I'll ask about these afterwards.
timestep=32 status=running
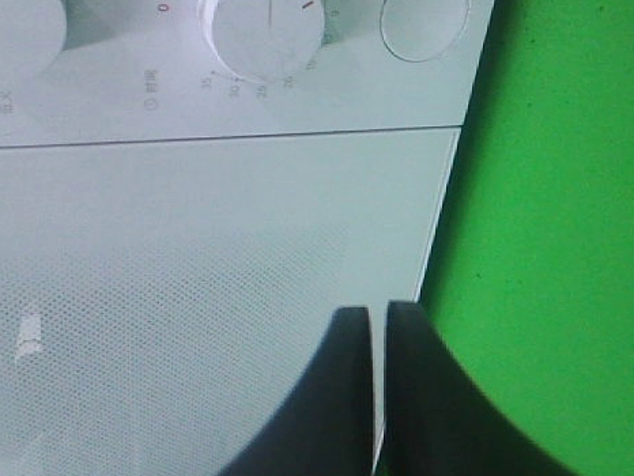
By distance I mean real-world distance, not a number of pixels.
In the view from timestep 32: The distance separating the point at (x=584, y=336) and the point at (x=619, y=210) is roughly 46 mm.
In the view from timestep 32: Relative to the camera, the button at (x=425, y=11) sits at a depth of 229 mm.
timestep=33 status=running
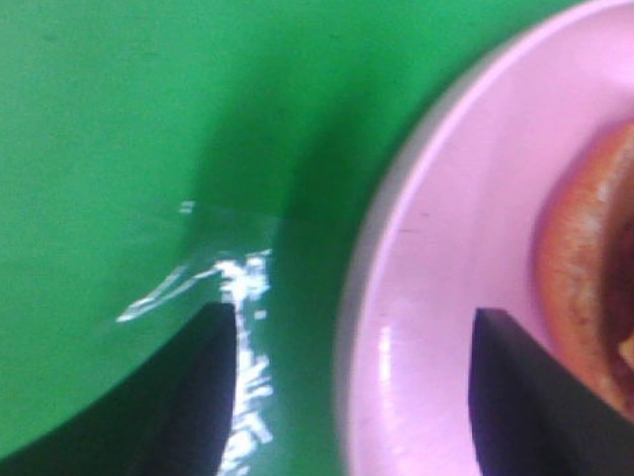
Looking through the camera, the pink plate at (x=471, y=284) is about 197 mm away.
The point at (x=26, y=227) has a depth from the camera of 158 mm.
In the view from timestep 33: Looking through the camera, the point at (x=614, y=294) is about 186 mm away.
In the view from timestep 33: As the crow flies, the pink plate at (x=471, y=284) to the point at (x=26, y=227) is 117 mm.
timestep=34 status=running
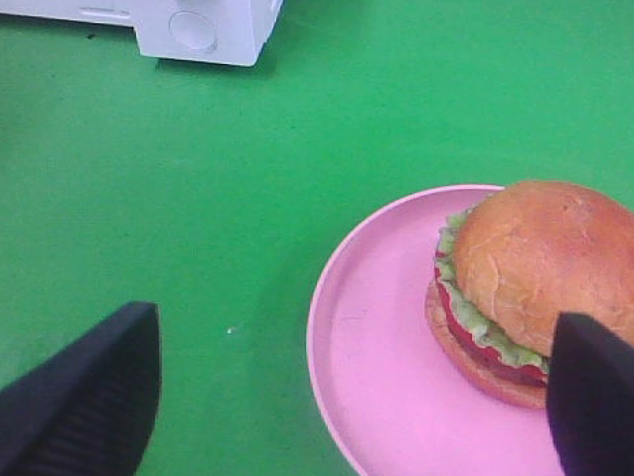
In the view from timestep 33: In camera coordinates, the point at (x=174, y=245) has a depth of 170 mm.
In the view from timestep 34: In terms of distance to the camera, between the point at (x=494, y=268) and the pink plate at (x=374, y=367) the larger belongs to the pink plate at (x=374, y=367).
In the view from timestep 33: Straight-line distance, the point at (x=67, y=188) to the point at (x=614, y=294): 144 mm.
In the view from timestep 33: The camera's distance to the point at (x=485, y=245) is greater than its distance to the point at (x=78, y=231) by 34 mm.
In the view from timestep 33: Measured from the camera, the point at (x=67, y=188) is 159 mm away.
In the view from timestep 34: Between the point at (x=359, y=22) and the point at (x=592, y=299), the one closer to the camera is the point at (x=592, y=299).
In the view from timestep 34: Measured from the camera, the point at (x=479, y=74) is 528 mm away.
